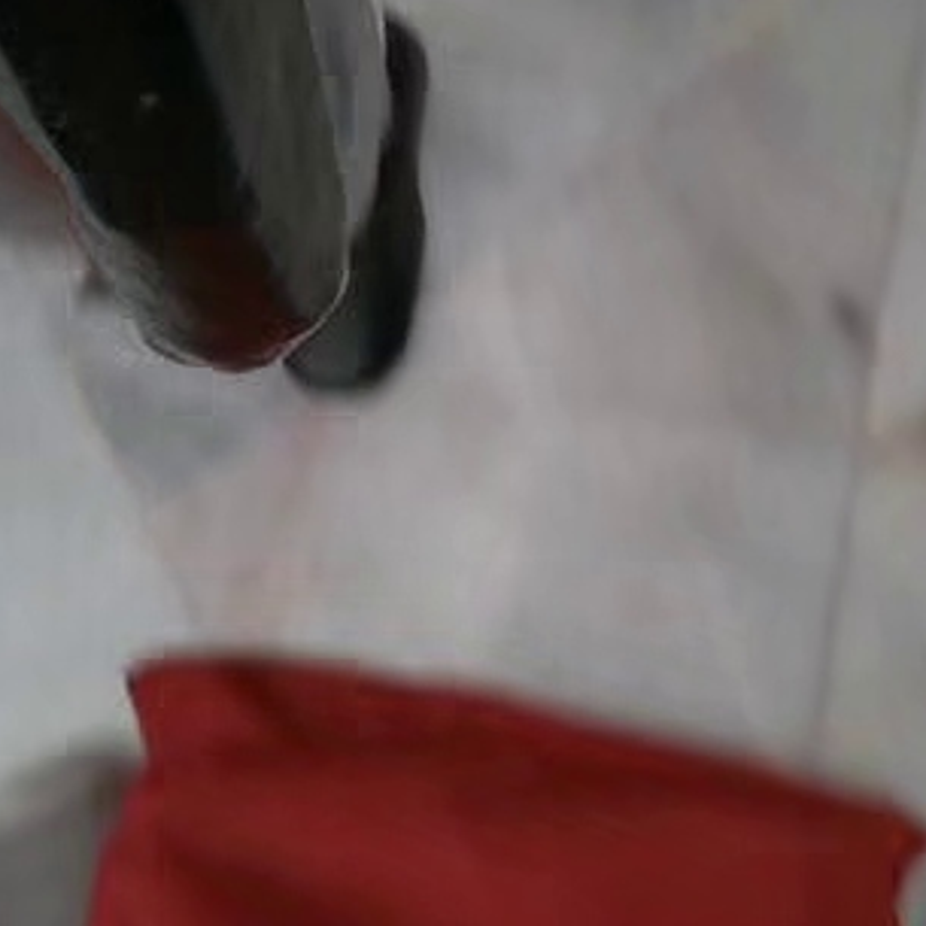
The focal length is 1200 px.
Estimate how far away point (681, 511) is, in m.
0.614
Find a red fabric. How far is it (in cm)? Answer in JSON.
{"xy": [353, 857], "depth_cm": 46.4}
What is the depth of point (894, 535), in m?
0.620
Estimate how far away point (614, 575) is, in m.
0.608
